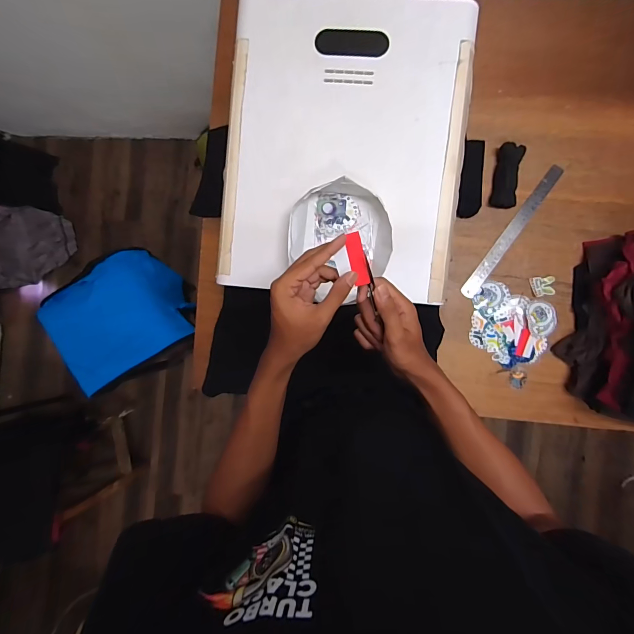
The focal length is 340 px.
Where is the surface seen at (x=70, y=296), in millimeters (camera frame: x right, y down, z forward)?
(-747, -62, 1030)

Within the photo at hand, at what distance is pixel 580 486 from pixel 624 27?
1.641 meters

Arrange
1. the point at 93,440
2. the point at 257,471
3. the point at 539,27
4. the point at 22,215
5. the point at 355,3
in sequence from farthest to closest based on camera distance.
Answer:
the point at 22,215
the point at 93,440
the point at 539,27
the point at 355,3
the point at 257,471

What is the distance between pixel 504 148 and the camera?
698mm

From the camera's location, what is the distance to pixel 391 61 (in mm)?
564

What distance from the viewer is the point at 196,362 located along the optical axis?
77.2 cm

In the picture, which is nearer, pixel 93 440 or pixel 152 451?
pixel 93 440

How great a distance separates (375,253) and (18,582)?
187.2cm

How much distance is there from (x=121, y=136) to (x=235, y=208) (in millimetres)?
1464

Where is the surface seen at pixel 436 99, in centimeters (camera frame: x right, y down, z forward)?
(19.6, -35.7, 55.9)

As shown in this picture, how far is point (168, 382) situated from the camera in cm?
156.2

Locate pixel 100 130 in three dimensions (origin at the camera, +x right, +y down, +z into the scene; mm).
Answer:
(-1029, -885, 1616)

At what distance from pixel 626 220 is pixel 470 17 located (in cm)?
51.0

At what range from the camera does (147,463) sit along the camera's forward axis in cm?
161.6

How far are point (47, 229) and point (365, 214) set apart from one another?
173.3 cm

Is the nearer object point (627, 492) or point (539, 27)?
point (539, 27)

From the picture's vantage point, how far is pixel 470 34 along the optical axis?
0.557 meters

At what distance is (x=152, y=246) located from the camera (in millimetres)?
1571

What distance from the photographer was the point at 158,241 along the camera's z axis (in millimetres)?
1577

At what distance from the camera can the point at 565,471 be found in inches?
58.58

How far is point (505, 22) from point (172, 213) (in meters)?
1.407

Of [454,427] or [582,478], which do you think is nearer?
[454,427]

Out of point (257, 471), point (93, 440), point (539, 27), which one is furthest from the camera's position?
point (93, 440)
